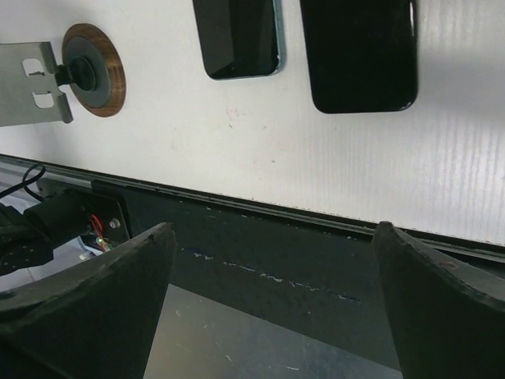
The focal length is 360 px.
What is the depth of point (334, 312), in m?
0.335
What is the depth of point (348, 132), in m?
0.257
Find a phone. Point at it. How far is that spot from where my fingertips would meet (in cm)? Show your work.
Where the fingertips would meet: at (275, 228), depth ~ 14.9 cm
Phone: at (358, 17), depth ~ 21.7 cm
Forward = object depth - fingertip depth = 21.7 - 14.9 = 6.8 cm
Right of the fingertips ~ 5.1 cm
Down from the fingertips ~ -12.1 cm
Distance = sqrt(forward**2 + right**2 + down**2) = sqrt(6.8**2 + 5.1**2 + (-12.1)**2) = 14.8 cm
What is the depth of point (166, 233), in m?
0.134
